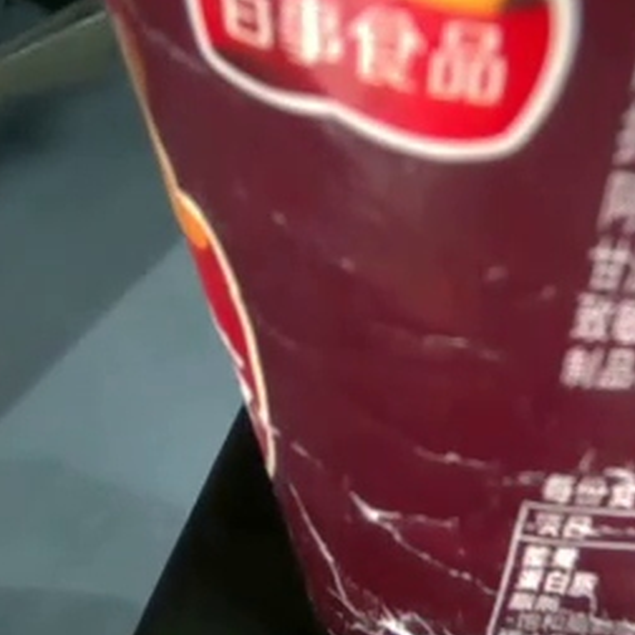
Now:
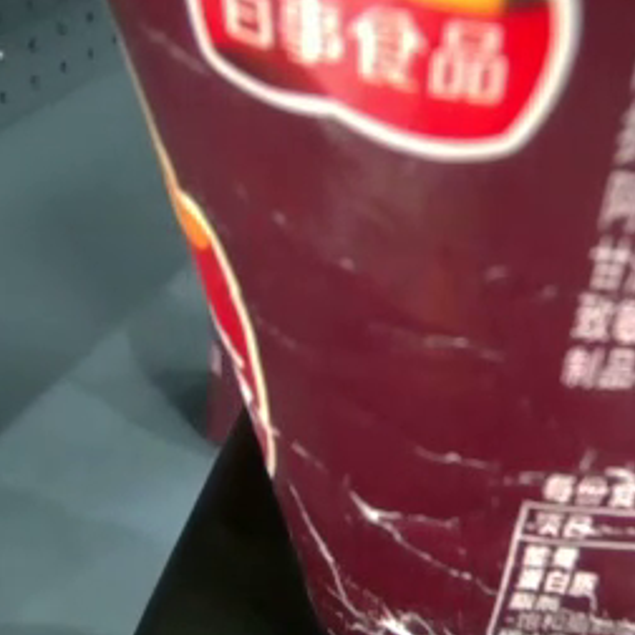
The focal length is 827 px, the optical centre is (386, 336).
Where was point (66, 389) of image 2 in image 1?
[74, 354]
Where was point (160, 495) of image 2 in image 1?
[174, 459]
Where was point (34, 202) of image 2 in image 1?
[30, 164]
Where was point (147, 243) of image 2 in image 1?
[149, 203]
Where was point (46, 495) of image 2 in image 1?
[58, 462]
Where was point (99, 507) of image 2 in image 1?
[113, 473]
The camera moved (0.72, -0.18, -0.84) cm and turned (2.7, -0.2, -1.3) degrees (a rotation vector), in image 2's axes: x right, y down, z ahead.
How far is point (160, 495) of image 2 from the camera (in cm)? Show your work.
In image 1: (174, 459)
Lens distortion: small
Without the rotation = (174, 459) rotated by (-2.7, 0.2, 1.3) degrees = (172, 494)
Shift in x = 172 - 160 = 12 px
Pixels from centre = 172 - 386 = -214 px
Depth = (focal length · move right - pixels from centre · move ahead) / shift = (827 · 0.72 - (-214) · (-0.84)) / 12 = (595.44 - 179.76) / 12 = 415.68 / 12 = 34.6 cm
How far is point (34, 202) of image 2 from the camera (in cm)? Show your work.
In image 1: (30, 164)
Lens distortion: small
Without the rotation = (30, 164) rotated by (-2.7, 0.2, 1.3) degrees = (40, 197)
Shift in x = 40 - 34 = 6 px, too small to triangulate
Depth by eye ≈ 44.1 cm
